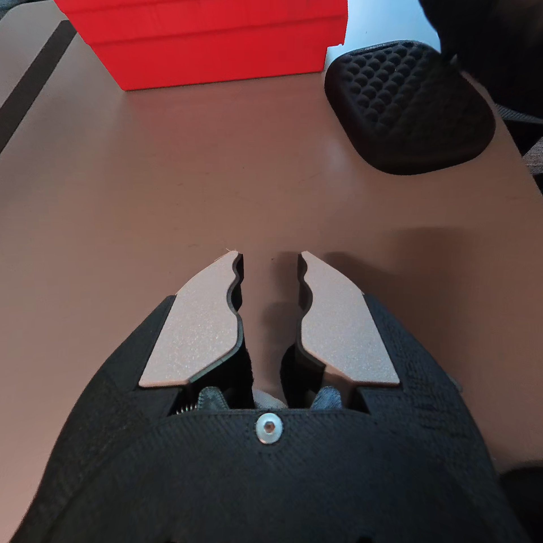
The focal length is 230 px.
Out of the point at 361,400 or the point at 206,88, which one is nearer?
the point at 361,400

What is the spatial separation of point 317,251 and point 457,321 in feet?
0.361

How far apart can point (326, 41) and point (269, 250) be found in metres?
0.249

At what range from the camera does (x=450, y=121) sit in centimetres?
20.8

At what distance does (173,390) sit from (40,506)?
2.8 cm

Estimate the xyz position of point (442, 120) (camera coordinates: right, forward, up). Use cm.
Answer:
(15.7, 20.9, 13.9)

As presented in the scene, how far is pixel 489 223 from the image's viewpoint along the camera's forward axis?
0.609 feet

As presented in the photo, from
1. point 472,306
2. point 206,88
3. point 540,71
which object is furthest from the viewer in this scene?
point 206,88

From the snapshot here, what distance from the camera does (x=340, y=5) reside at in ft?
0.731

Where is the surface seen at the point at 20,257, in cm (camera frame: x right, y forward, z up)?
(-23.7, 21.5, 1.3)

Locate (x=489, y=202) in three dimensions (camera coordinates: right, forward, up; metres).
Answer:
(0.185, 0.193, 0.059)

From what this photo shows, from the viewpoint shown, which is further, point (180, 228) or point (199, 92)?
point (199, 92)

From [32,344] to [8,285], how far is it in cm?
6.9

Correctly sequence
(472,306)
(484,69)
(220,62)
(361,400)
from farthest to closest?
(220,62)
(484,69)
(472,306)
(361,400)

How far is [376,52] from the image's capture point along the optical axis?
0.829ft

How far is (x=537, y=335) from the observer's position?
0.499 ft

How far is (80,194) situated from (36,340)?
14.8 centimetres

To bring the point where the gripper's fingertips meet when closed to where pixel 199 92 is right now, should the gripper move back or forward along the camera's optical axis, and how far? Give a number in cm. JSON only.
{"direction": "forward", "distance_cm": 14.6}

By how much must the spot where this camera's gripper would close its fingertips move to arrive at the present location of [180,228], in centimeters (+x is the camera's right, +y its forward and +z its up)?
(-8.4, 6.8, 3.1)

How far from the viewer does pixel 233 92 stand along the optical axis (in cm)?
28.3

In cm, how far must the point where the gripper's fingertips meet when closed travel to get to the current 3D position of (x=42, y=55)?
54.1

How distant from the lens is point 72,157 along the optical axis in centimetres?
26.3

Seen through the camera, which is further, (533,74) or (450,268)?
(533,74)

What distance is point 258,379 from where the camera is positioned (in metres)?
0.157

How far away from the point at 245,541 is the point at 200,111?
0.344m

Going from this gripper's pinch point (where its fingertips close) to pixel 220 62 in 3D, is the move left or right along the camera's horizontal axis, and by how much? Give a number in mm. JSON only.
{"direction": "left", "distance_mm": 60}

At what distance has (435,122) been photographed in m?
0.209
